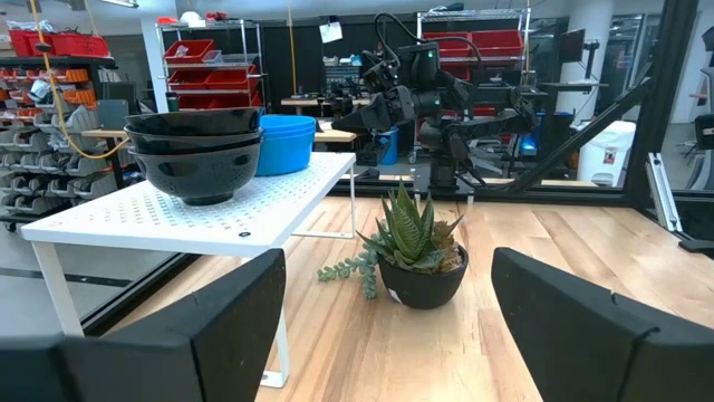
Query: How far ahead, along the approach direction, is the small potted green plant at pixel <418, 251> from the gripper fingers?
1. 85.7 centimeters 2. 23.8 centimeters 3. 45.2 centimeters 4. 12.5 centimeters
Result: 2.
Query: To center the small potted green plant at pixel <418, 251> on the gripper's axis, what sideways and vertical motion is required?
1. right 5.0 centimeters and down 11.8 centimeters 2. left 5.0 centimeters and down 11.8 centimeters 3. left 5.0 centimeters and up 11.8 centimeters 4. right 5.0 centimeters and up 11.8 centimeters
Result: 1.
